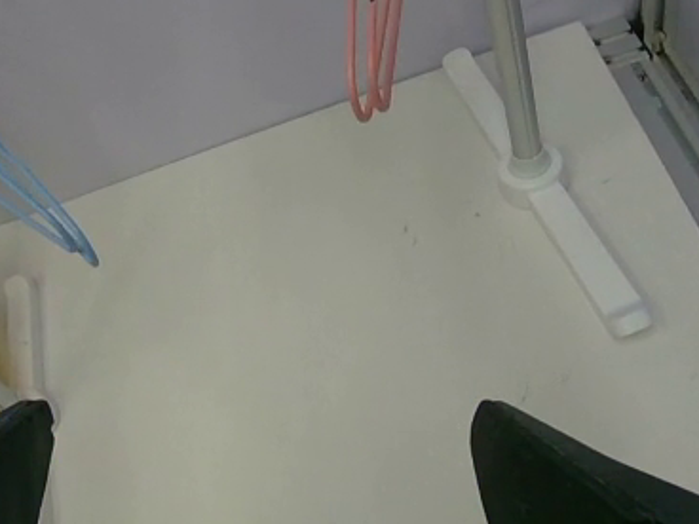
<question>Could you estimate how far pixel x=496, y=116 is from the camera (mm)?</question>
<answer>roughly 742 mm</answer>
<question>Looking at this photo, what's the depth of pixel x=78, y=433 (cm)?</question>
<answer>roughly 67.3 cm</answer>
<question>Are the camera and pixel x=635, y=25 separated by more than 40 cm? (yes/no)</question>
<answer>yes</answer>
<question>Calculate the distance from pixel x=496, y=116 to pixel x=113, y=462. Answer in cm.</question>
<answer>roughly 48.5 cm</answer>
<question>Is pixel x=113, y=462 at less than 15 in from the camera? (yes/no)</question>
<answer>no</answer>
